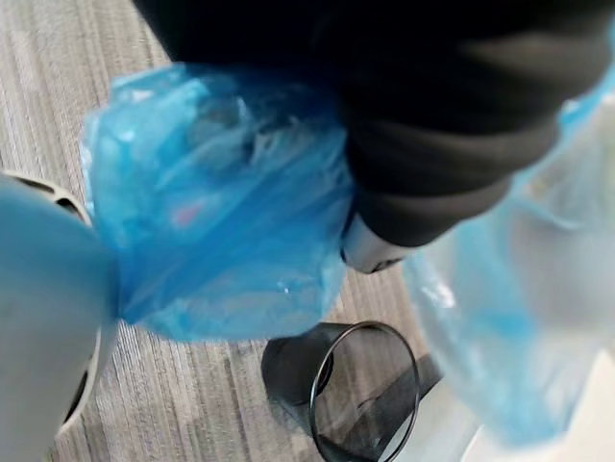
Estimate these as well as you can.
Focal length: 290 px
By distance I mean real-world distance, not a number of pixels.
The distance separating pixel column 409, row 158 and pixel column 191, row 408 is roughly 25.3 inches.
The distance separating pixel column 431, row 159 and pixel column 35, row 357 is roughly 5.5 inches.
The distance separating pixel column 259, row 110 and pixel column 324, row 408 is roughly 29.1 inches.
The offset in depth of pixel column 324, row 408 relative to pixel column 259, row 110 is 23.5 inches.
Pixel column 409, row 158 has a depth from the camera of 2.5 inches.
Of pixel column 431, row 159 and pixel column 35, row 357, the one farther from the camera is pixel column 35, row 357.
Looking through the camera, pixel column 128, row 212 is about 4.1 inches away.
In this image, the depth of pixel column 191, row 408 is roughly 21.6 inches.
